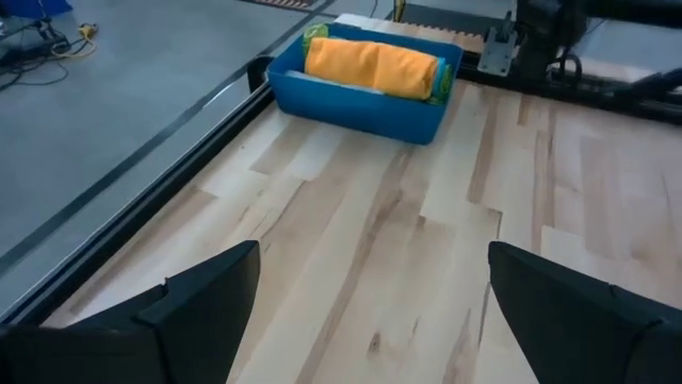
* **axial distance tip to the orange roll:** 43 cm
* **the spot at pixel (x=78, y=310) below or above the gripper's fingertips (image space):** below
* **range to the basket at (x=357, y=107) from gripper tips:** 38 cm
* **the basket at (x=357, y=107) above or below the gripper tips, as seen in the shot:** above
